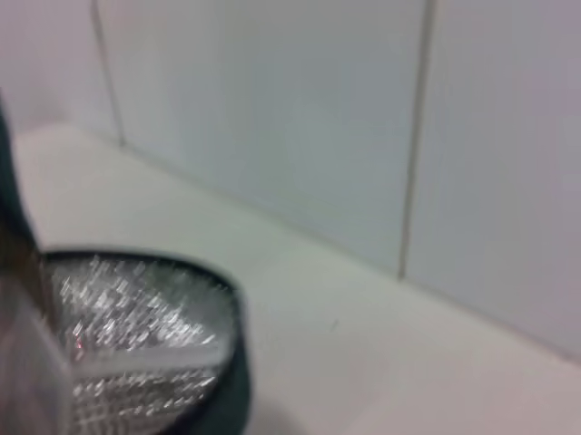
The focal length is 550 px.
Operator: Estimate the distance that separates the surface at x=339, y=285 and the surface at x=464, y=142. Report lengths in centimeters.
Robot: About 14.7 centimetres.
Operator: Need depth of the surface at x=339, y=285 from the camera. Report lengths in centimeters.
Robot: About 42.9 centimetres.
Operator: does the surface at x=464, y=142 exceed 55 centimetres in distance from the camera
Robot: Nope.
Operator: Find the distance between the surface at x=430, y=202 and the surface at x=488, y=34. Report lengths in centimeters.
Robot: About 11.7 centimetres.
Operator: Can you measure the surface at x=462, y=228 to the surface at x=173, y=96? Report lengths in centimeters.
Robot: About 30.8 centimetres.
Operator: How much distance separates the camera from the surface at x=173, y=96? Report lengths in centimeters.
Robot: About 53.4 centimetres.
